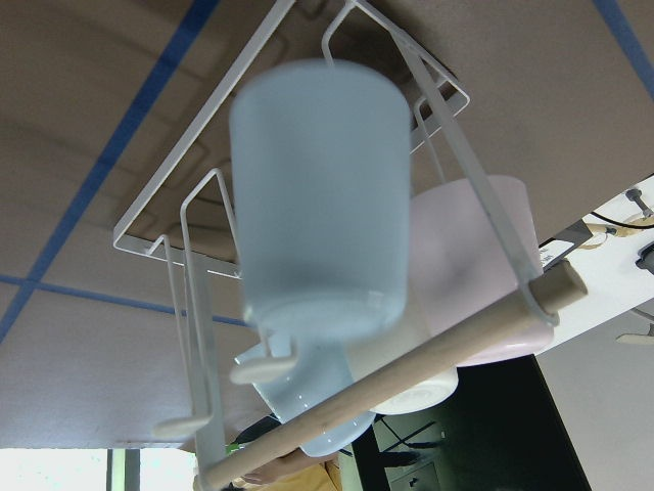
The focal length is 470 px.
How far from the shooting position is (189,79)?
0.847 ft

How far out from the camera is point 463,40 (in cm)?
27.5

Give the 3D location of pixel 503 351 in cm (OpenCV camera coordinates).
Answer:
(8.2, 5.0, 22.2)

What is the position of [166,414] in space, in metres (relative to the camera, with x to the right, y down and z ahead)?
(-0.224, 0.236, 0.651)

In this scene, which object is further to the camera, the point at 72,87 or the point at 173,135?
the point at 173,135

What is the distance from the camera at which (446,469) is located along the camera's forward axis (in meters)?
0.65

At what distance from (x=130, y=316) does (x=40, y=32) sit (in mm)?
274

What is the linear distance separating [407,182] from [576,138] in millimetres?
247

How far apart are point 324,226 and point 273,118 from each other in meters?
0.05

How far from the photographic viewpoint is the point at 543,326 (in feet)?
0.71

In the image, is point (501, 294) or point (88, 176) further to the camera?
point (88, 176)

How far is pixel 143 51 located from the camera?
24.1cm

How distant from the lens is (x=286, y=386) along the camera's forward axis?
290mm

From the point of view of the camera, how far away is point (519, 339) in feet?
0.70

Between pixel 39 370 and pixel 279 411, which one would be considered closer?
pixel 279 411

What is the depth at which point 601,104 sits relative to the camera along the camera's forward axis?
344mm

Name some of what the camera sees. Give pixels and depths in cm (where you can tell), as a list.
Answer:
- white wire rack (196,273)
- light blue cup (317,204): 16.7 cm

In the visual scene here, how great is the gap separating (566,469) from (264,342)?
17.57 inches
